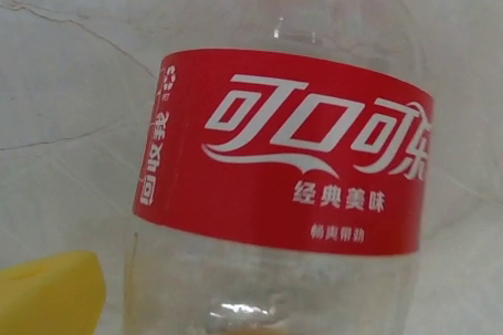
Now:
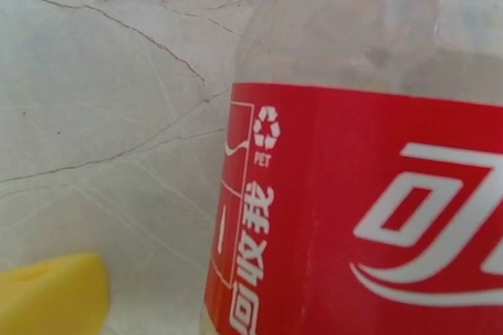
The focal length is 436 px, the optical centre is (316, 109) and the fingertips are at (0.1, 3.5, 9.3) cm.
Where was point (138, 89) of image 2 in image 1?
[105, 84]
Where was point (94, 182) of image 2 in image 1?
[63, 155]
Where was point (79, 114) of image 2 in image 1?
[56, 101]
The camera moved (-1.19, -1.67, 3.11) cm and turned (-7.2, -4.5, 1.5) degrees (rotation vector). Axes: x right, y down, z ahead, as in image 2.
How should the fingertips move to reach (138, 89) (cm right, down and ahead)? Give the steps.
Same point in image 1: (105, 84)
Lens distortion: small
With the camera's turn undone = (105, 84) rotated by (7.2, 4.5, -1.5) degrees = (142, 35)
Parallax in y = 35 - 89 = -54 px
Pixels from centre = 35 - 109 = -74 px
Depth = (focal length * move down - pixels from centre * move ahead) / parallax = (436 * (-1.67) - (-74) * 3.11) / (-54) = (-728.12 - (-230.14)) / (-54) = -497.98 / (-54) = 9.2 cm
Right of the camera = (x - centre x) * depth / focal length = (138 - 316) * 9.2 / 436 = -3.8 cm
Down from the camera = (y - centre y) * depth / focal length = (89 - 109) * 9.2 / 436 = -0.4 cm
Offset = (right, down, depth) - fingertips = (-3.8, -0.4, 9.2) - (0.1, 3.5, 9.3) = (-3.9, -3.9, -0.1) cm
If I closed now, would that point be between the fingertips? no
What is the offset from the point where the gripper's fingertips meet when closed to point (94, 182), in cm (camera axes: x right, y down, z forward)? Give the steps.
Same point in image 1: (63, 155)
Lens distortion: small
With the camera's turn undone = (63, 155) rotated by (7.2, 4.5, -1.5) degrees = (109, 105)
Parallax in y = 105 - 182 = -77 px
Pixels from centre = 105 - 109 = -4 px
Depth = (focal length * move down - pixels from centre * move ahead) / parallax = (436 * (-1.67) - (-4) * 3.11) / (-77) = (-728.12 - (-12.44)) / (-77) = -715.68 / (-77) = 9.3 cm
Right of the camera = (x - centre x) * depth / focal length = (94 - 316) * 9.3 / 436 = -4.7 cm
Down from the camera = (y - centre y) * depth / focal length = (182 - 109) * 9.3 / 436 = 1.6 cm
Offset = (right, down, depth) - fingertips = (-4.7, 1.6, 9.3) - (0.1, 3.5, 9.3) = (-4.8, -1.9, 0.0) cm
If I closed now, would that point be between the fingertips? maybe
